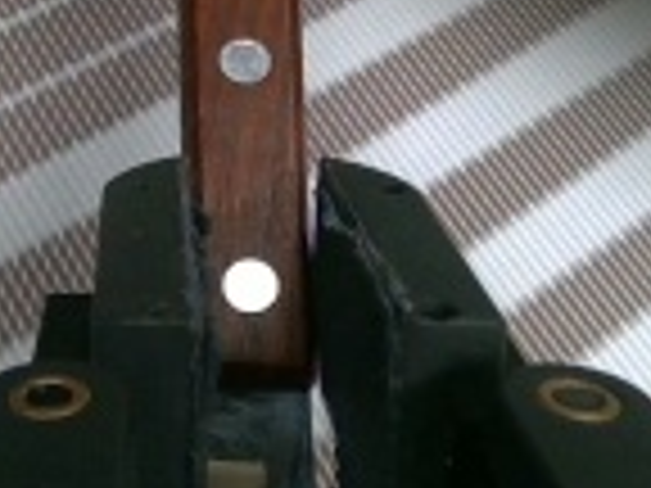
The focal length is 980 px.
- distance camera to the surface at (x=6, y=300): 13.8 cm
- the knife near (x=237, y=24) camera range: 9.5 cm
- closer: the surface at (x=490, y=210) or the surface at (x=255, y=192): the surface at (x=255, y=192)
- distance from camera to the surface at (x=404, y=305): 7.8 cm
